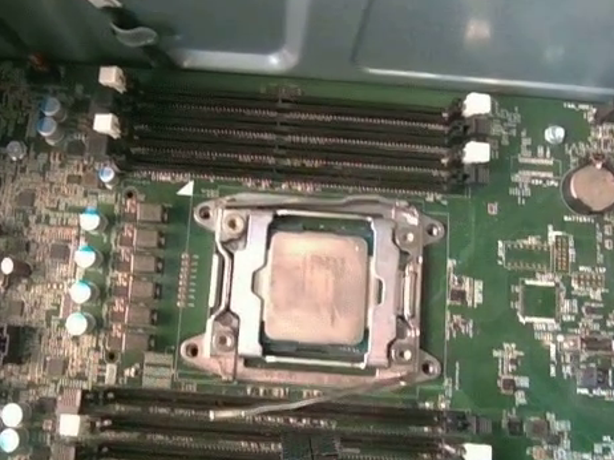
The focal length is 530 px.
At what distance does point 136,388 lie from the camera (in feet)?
0.645

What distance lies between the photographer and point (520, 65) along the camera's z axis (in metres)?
0.219

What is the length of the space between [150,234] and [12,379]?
0.079 meters

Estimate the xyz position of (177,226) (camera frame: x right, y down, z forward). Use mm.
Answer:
(-53, -1, 214)

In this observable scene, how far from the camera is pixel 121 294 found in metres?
0.206

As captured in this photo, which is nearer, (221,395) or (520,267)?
(221,395)

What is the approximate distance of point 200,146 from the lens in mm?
219

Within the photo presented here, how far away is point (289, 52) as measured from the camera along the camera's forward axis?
0.719 feet

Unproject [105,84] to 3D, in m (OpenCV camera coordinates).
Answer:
(-0.080, -0.058, 0.207)

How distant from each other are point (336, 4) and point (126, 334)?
142 mm

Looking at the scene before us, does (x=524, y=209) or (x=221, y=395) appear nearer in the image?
(x=221, y=395)

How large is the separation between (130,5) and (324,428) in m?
0.175

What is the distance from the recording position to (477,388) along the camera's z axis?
21.1 centimetres

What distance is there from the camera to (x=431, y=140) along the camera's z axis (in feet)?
0.741

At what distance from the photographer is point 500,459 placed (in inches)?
8.11

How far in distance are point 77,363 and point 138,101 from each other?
0.110m

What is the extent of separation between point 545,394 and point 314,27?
169mm

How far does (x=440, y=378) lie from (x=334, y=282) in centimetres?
5.8

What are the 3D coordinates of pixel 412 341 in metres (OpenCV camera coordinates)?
(0.041, 0.043, 0.206)

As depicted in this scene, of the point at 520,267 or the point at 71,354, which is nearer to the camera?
the point at 71,354

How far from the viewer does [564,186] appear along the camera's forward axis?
0.229 meters
